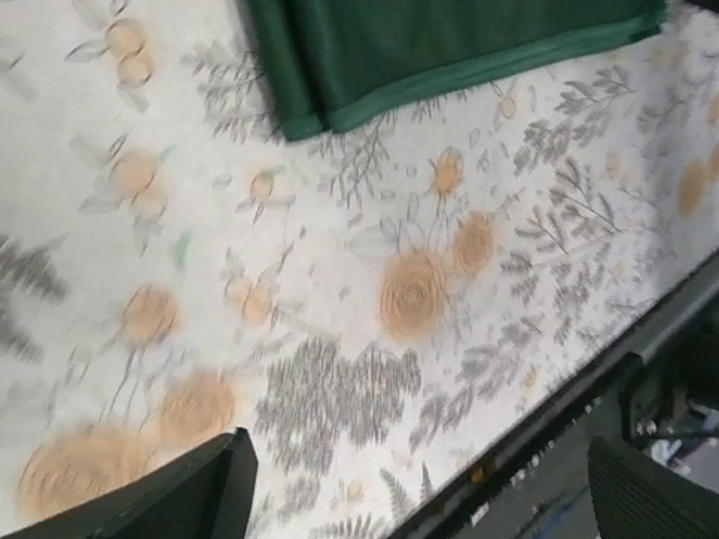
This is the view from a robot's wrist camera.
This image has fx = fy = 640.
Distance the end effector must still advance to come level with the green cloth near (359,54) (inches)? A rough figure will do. 6in
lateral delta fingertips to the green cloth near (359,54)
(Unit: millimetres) left by 21mm
